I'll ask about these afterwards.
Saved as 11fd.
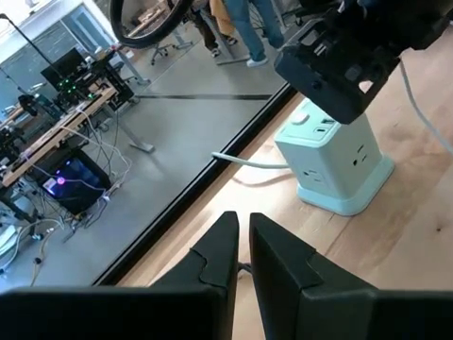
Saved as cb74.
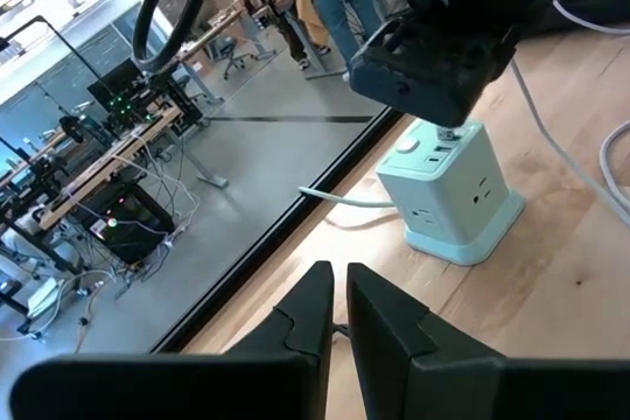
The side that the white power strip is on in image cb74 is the right.
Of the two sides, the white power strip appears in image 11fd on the right.
